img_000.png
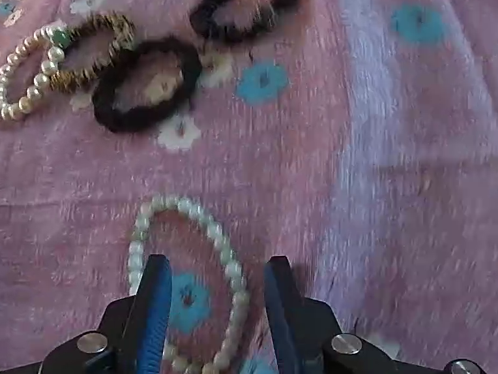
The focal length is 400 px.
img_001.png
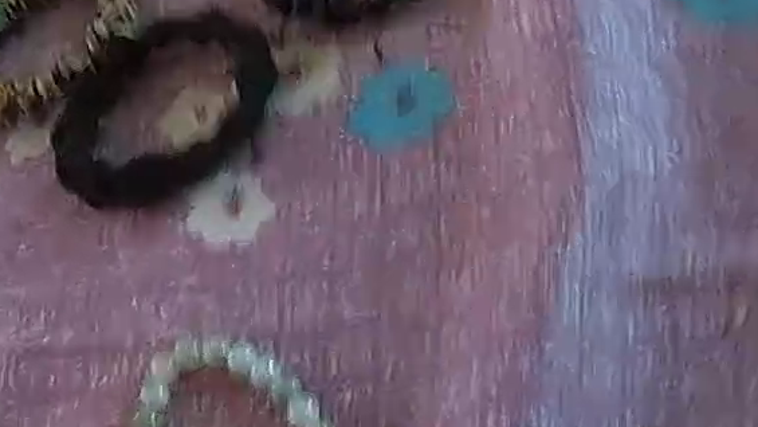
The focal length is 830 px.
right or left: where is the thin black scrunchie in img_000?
left

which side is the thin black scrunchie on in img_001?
left

